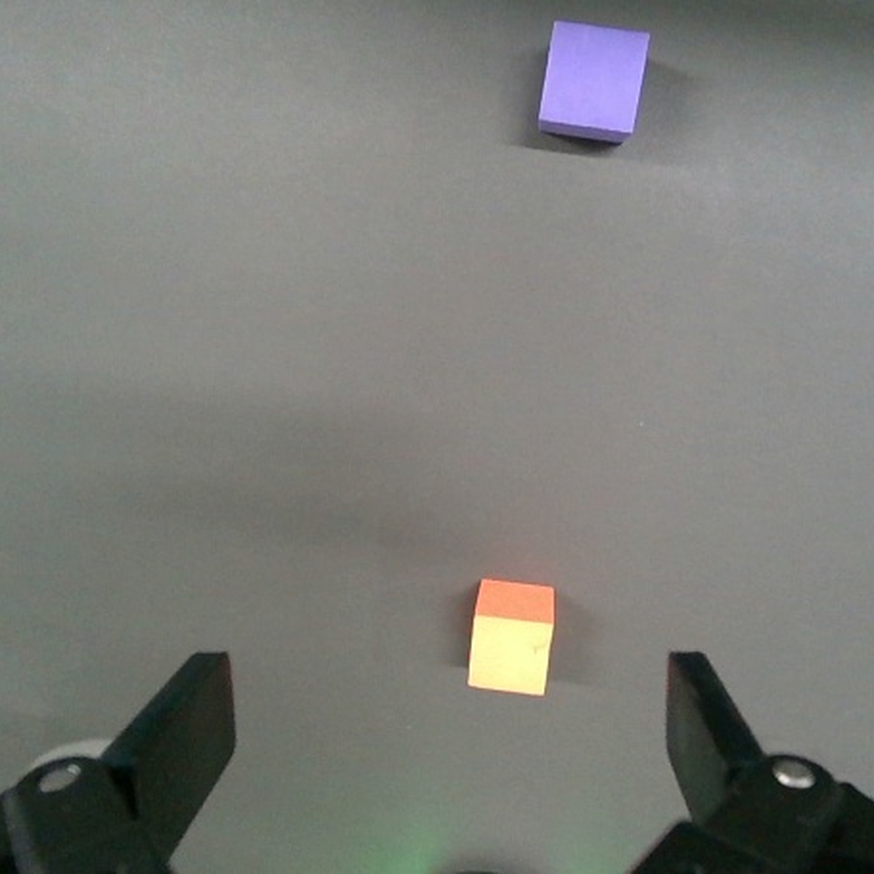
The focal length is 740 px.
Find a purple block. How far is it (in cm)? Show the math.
Position in the image: (597, 64)
Opposite edges: (547, 74), (638, 88)
Apparent size = √((638 - 547)² + (88 - 74)²) = 92 px
Physical size ≈ 5.9 cm
Distance = focal length · physical size / apparent size = 740 · 5.9 / 92 = 47.5 cm
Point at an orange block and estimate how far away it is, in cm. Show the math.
Position in the image: (514, 614)
Opposite edges: (505, 691), (518, 583)
Apparent size = √((518 - 505)² + (691 - 583)²) = 109 px
Physical size ≈ 8.5 cm
Distance = focal length · physical size / apparent size = 740 · 8.5 / 109 = 57.7 cm
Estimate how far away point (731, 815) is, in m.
0.10
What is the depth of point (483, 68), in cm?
52.8
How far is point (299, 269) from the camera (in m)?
0.57
